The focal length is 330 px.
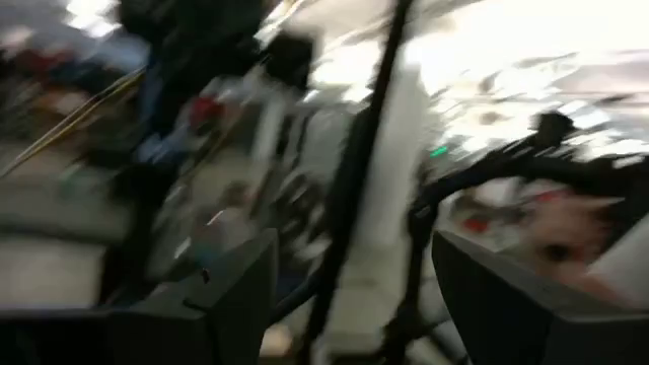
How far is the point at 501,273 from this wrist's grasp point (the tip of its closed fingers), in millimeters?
46

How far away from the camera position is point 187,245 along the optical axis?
1.002m

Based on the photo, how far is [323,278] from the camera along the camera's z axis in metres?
0.667

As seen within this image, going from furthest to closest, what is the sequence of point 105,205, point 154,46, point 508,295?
point 105,205
point 154,46
point 508,295

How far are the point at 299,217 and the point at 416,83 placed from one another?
7.896 feet

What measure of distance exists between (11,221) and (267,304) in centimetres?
99.1

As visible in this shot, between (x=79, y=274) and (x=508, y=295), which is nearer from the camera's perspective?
(x=508, y=295)

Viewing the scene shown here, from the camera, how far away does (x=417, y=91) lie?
144.20 inches

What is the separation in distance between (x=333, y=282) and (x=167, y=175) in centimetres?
37.7

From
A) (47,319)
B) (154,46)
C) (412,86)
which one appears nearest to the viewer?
(47,319)

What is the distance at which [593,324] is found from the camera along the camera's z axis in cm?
5.0

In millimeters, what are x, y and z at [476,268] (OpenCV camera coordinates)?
(36, 20, 80)

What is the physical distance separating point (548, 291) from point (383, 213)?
12.639ft

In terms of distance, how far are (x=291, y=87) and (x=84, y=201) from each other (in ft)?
3.206

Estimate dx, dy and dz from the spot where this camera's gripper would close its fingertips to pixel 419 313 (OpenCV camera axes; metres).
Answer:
(0.209, 0.286, 0.670)

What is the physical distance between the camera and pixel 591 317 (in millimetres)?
52

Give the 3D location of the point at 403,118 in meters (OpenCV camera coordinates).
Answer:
(0.848, -0.756, 3.678)

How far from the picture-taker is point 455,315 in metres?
0.089

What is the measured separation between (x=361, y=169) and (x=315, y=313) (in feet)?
1.018

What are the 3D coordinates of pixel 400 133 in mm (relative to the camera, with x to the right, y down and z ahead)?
(817, -588, 3695)

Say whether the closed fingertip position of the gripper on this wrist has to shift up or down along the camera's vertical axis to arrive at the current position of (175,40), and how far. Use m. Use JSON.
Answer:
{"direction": "up", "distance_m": 0.136}

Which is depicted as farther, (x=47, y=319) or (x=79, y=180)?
(x=79, y=180)

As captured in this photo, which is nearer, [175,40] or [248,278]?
[248,278]

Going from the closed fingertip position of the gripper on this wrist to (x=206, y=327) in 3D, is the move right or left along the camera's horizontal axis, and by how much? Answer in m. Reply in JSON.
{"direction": "left", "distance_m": 0.030}

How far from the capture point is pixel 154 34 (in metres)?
0.258

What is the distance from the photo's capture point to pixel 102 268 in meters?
0.847

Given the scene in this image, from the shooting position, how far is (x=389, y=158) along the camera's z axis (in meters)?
3.742
